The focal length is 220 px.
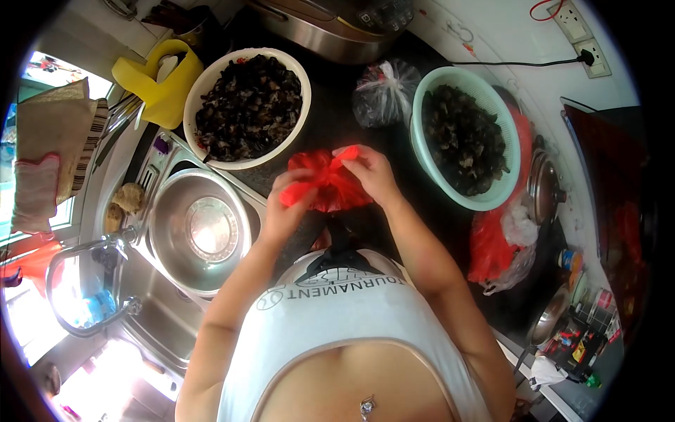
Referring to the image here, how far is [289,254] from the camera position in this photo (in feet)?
1.57

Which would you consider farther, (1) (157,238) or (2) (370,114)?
(1) (157,238)

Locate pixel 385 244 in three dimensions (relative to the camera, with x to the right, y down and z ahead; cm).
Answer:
(13.3, 7.0, 46.1)

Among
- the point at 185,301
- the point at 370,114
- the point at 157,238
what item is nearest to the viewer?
the point at 370,114

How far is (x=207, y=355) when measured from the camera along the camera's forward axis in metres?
0.20

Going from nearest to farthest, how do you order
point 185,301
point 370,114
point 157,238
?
point 370,114
point 157,238
point 185,301

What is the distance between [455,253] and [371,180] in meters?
0.48

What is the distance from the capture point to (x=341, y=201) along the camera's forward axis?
43.2 centimetres

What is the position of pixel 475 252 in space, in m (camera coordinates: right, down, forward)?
(0.385, 0.102, 0.450)

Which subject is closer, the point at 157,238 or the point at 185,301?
the point at 157,238

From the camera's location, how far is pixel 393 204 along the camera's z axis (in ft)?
1.11

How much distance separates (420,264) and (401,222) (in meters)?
0.08

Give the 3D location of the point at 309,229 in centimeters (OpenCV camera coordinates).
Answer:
(-3.6, 3.8, 48.3)

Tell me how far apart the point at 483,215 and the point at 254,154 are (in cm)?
57.7

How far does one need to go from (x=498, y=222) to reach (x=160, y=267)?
0.90 meters

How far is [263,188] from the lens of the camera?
0.46m

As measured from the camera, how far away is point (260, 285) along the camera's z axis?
0.34 metres

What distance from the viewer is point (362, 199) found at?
0.43 m

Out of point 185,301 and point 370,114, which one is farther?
point 185,301

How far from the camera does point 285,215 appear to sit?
0.33m

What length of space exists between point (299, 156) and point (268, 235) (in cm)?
17.3

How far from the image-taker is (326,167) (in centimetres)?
40.0

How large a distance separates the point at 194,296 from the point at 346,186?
1.565 feet
